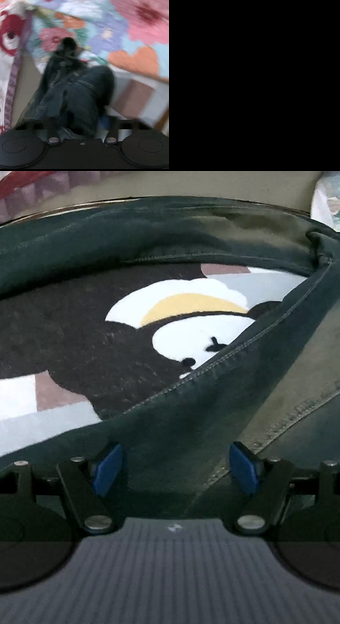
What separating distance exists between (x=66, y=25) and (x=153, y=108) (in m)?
0.426

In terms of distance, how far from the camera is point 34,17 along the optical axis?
0.319 metres

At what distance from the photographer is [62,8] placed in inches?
9.47

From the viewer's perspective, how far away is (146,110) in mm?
124

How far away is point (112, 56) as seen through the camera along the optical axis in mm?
201

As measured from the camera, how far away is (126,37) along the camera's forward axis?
17.7cm

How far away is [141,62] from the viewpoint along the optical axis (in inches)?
5.67

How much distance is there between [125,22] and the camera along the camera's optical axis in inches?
6.81

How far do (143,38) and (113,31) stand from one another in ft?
0.298

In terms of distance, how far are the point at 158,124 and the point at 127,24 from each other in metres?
0.203

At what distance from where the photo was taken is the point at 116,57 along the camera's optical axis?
0.628 feet

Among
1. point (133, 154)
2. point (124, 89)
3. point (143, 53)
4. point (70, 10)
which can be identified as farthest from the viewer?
point (70, 10)

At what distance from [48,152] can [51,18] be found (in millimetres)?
474

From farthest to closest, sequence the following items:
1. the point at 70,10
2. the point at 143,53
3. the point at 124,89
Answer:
the point at 70,10 > the point at 124,89 > the point at 143,53

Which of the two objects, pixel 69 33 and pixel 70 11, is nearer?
pixel 70 11

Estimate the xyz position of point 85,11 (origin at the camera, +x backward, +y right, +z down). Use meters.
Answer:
(-0.226, 0.005, -0.217)

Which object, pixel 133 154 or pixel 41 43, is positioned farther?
pixel 41 43

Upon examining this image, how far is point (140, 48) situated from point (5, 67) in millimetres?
529

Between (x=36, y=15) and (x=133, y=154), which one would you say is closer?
(x=133, y=154)

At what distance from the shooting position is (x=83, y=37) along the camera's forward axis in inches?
12.29

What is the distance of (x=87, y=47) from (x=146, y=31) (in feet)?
0.648

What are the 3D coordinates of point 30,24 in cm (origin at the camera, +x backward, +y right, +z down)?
(-32.6, -24.1, -28.0)

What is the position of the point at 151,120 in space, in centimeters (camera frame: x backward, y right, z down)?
(-11.0, 9.9, 5.2)
